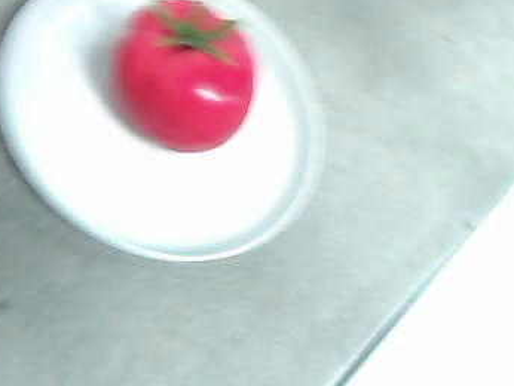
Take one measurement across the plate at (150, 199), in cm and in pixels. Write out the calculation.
Physical size ≈ 19.5 cm
Edges: (5, 34), (312, 188)
Apparent size = √((312 - 5)² + (188 - 34)²) = 343 px
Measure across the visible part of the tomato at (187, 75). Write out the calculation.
Physical size ≈ 7.5 cm
Edges: (115, 75), (253, 75)
Apparent size = 253 - 115 = 138 px
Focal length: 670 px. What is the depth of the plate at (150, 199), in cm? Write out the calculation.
Depth = focal length × physical size / apparent size = 670 × 19.5 / 343 = 38.1 cm
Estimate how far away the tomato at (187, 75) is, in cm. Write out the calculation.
Depth = focal length × physical size / apparent size = 670 × 7.5 / 138 = 36.4 cm
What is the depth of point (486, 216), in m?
0.524
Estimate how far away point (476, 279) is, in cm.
49.7
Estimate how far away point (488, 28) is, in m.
0.592
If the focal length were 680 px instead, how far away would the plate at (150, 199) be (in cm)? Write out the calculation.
Depth = focal length × physical size / apparent size = 680 × 19.5 / 343 = 38.7 cm
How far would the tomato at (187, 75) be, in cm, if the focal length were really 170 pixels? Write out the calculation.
Depth = focal length × physical size / apparent size = 170 × 7.5 / 138 = 9.2 cm
